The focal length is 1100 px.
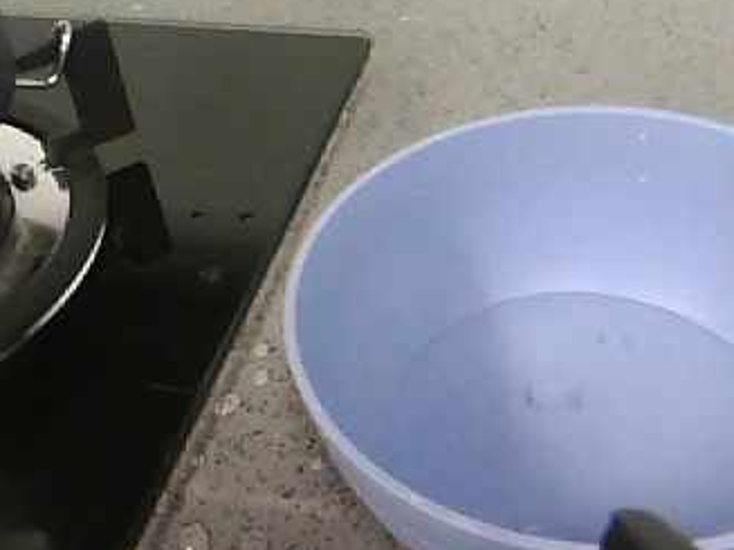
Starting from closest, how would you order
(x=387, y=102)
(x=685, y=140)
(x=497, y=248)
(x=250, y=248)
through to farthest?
1. (x=685, y=140)
2. (x=497, y=248)
3. (x=250, y=248)
4. (x=387, y=102)

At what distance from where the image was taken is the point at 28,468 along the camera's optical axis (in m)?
0.323

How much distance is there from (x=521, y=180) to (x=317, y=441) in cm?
9.7

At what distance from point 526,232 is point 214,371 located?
0.353ft

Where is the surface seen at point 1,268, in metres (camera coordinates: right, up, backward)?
(-0.126, 0.002, -0.376)

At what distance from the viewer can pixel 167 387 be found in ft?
1.122

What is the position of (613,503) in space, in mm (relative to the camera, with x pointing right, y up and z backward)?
(65, -60, -291)

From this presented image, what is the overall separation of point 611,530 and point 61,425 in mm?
255

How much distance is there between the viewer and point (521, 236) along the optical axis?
32.4 cm

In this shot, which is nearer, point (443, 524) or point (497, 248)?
point (443, 524)

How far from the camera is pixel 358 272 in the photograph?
0.303 meters

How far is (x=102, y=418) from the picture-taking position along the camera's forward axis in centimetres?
33.5

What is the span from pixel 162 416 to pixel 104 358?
34 mm

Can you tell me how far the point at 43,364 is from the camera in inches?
13.92

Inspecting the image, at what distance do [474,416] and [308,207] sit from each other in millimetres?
123

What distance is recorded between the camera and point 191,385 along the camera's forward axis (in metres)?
0.342

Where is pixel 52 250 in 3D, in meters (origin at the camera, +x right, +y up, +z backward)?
(-0.111, 0.009, -0.385)

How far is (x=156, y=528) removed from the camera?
1.018 ft

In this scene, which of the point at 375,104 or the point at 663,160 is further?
the point at 375,104

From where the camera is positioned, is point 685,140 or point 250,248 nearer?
point 685,140

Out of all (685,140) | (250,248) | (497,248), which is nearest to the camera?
(685,140)

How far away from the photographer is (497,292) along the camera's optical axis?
0.331m

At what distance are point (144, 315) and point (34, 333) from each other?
1.43 inches
